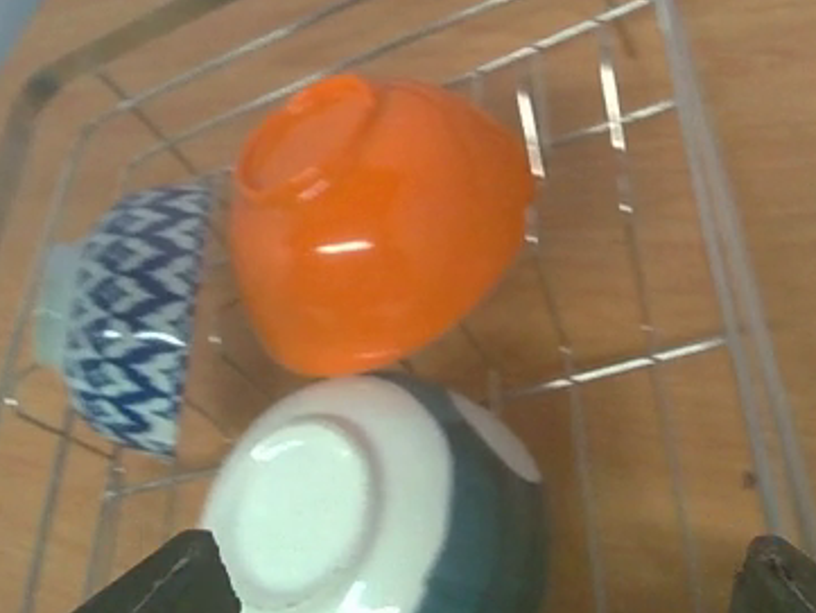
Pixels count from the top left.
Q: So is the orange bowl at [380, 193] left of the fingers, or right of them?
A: It's left for the orange bowl at [380, 193].
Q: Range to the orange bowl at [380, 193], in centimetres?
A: Its depth is about 26.9 centimetres.
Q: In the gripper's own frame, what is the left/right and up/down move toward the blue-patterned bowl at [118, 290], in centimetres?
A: In the gripper's own frame, pointing the fingers straight at the blue-patterned bowl at [118, 290] calls for a shift of 12.8 centimetres to the left and 7.1 centimetres down.
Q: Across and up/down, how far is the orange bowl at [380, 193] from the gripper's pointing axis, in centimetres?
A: To line the gripper up with the orange bowl at [380, 193] in its own frame, it should move 3.2 centimetres to the left and 2.5 centimetres down.
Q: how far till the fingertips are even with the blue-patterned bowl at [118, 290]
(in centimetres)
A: Approx. 20.4 centimetres.
